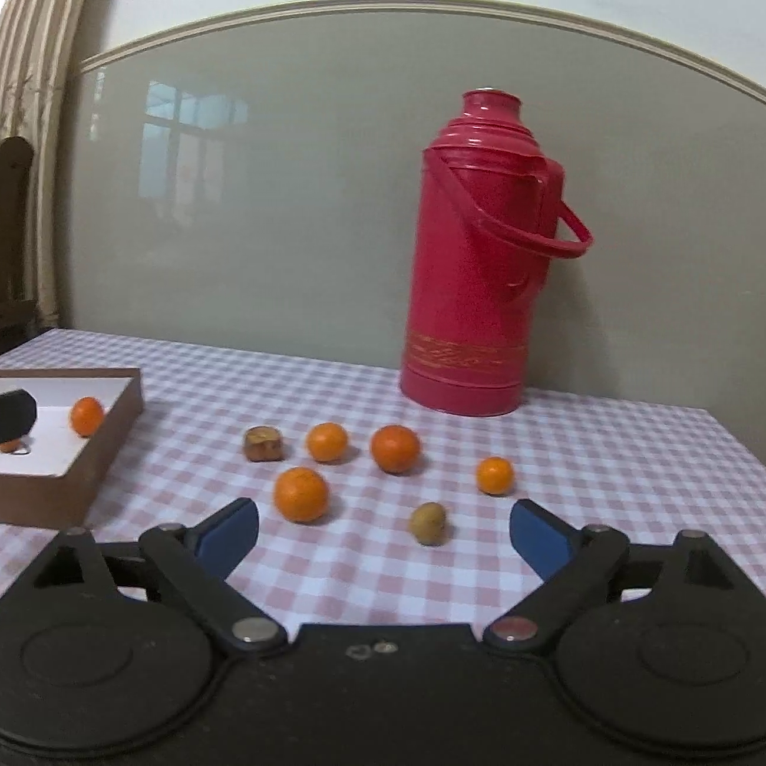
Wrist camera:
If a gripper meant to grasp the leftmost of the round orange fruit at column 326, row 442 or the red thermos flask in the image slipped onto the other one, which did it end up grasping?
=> the red thermos flask
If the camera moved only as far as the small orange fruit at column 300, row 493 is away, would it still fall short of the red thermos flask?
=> yes
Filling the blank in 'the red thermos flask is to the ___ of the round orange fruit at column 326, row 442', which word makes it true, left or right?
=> right
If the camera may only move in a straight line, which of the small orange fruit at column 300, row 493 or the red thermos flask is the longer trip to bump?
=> the red thermos flask
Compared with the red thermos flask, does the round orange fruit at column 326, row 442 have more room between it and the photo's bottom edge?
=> no
